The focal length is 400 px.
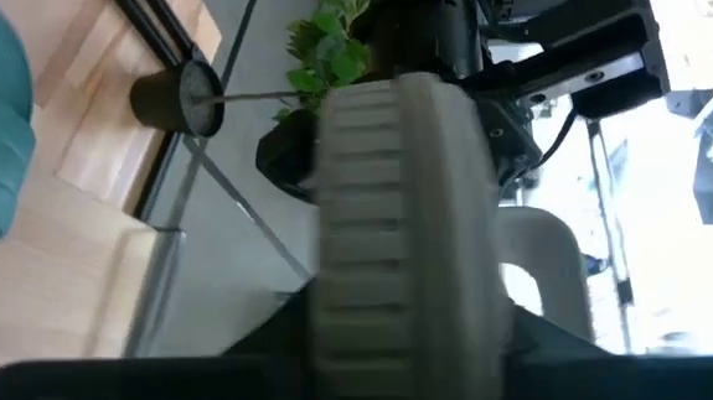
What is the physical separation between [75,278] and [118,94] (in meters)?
0.337

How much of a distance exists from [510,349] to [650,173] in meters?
4.277

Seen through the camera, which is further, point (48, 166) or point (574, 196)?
point (574, 196)

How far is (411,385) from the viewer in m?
0.063

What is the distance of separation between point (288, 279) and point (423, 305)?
366.2cm

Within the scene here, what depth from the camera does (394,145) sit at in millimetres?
78

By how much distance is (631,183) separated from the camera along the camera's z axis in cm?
355.6

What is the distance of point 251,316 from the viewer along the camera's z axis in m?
2.925

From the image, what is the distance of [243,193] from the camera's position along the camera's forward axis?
2.789 m

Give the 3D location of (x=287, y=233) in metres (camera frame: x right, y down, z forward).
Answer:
(-0.611, 0.294, 3.559)

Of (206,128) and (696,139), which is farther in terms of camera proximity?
(696,139)

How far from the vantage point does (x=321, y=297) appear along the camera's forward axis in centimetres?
6.8

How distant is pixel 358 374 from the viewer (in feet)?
0.208

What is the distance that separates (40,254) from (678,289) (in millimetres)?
4119

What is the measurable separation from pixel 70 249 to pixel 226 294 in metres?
2.371

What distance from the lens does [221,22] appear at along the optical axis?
8.051ft

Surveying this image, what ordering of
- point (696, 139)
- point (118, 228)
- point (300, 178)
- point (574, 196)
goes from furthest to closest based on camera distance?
1. point (574, 196)
2. point (696, 139)
3. point (118, 228)
4. point (300, 178)

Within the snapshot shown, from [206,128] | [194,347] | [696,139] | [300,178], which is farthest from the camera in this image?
[696,139]

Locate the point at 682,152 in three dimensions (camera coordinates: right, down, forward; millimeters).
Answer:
(2770, -400, 3383)

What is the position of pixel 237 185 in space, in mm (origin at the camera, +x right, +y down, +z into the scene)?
(-792, -99, 2688)

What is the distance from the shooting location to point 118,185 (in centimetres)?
58.2

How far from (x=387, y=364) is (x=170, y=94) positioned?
0.604 metres

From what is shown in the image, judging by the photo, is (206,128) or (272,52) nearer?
(206,128)
